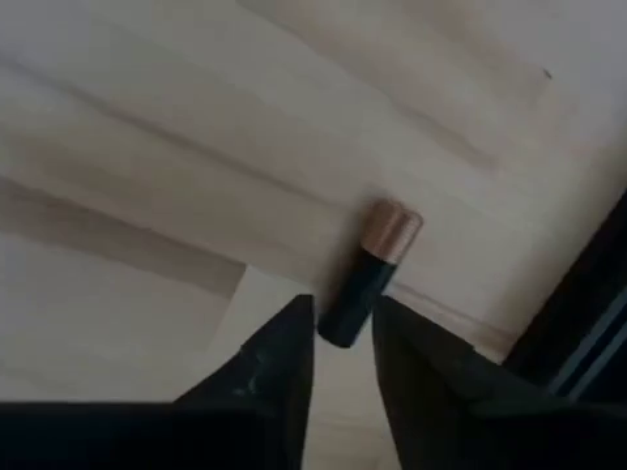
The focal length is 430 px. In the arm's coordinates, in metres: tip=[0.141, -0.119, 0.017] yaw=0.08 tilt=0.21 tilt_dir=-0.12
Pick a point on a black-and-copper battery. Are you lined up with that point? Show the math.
Black-and-copper battery: pixel (395, 222)
Going straight down, the gripper lands at: (313, 259)
Error right in the picture ≈ 0.026 m
Error up in the picture ≈ 0.012 m
Picture right, in the arm's axes = (cos(yaw), sin(yaw)) = (cos(0.08), sin(0.08)) = (0.997, 0.080)
Picture up, in the arm's axes = (-sin(yaw), cos(yaw)) = (-0.080, 0.997)
Move = error right × picture right + error up × picture up = 0.026 × (0.997, 0.080) + 0.012 × (-0.080, 0.997) = (0.025, 0.014) m
Target = tip + move = (0.141, -0.119) + (0.025, 0.014) = (0.166, -0.105) m
Length of the move = √(0.025² + 0.014²) = 0.029 m
Lined up (within 0.02 m)? 0.029 ≥ 0.02, so no
